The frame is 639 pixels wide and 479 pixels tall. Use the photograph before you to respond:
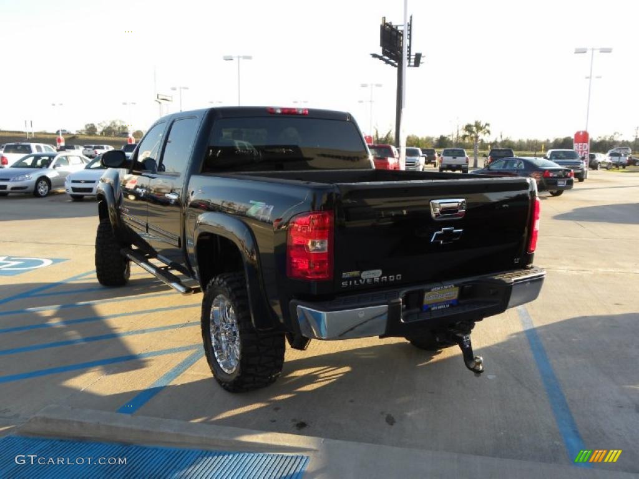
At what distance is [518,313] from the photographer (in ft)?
18.9

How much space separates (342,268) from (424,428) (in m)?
1.18

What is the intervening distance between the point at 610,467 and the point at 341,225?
6.50ft

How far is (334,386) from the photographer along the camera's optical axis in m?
4.05

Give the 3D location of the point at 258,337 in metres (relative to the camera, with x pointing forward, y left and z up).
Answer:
(3.62, 0.40, -0.64)

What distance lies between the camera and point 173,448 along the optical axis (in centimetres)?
319

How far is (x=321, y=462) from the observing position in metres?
2.94

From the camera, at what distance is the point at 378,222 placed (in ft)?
10.4

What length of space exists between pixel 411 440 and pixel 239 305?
1353mm

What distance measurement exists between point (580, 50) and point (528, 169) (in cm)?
2433

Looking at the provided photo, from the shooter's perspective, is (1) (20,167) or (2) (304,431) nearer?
(2) (304,431)

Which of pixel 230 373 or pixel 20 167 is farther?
pixel 20 167

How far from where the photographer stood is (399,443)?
325cm

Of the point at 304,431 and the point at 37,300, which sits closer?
the point at 304,431

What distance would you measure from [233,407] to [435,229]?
1.78 metres

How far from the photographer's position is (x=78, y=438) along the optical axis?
10.9 feet

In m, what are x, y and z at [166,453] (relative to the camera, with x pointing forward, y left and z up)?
(3.14, 0.87, -1.22)

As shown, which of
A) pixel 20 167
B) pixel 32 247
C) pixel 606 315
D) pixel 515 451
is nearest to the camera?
pixel 515 451

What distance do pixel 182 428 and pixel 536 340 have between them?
3229 millimetres

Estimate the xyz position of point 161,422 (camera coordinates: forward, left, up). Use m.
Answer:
(3.29, 0.94, -1.09)

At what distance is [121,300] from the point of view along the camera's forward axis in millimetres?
6215

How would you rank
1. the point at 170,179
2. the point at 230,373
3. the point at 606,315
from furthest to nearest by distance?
the point at 606,315
the point at 170,179
the point at 230,373

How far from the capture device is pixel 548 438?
3.31m
